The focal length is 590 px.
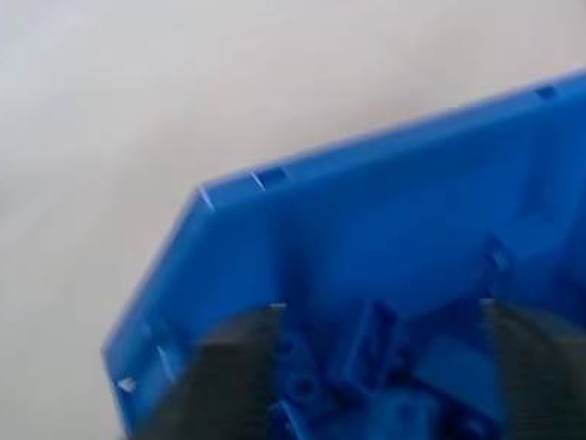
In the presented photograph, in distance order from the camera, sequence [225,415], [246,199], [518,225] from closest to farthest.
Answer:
[225,415] < [246,199] < [518,225]

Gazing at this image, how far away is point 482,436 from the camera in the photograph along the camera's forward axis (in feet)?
0.558

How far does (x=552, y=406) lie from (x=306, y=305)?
116 mm

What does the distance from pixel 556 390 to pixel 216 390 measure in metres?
0.042

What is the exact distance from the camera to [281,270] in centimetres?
17.0

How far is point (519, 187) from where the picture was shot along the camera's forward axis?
0.189 meters

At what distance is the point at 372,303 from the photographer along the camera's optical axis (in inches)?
7.36

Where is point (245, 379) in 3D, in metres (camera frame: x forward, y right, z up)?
(0.075, -0.006, -0.020)

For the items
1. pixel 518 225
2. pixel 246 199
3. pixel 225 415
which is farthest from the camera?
pixel 518 225

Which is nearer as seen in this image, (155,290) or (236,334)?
(236,334)

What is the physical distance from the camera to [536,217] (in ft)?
0.651

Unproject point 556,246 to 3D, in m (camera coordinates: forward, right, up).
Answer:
(0.206, 0.096, -0.009)

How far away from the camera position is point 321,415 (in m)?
0.179

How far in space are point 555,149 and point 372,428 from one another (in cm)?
10.7

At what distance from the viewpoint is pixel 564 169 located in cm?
19.2

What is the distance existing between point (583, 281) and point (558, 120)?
6.5 centimetres

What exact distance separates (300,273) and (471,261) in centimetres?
6.5

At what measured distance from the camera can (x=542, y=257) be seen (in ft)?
0.672

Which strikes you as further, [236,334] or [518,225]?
[518,225]

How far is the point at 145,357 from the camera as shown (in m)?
0.152

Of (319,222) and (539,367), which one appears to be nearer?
(539,367)

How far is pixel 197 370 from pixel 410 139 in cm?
11.0

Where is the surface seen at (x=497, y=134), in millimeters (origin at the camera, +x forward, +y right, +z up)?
(174, 61, 25)
